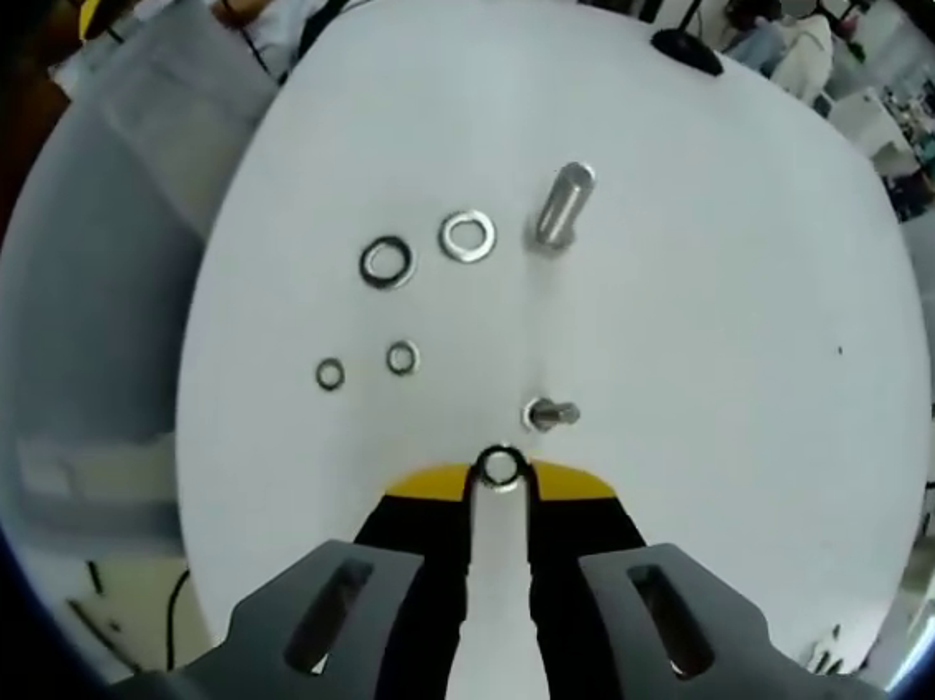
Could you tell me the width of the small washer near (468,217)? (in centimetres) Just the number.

3.4

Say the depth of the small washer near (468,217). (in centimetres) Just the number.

21.8

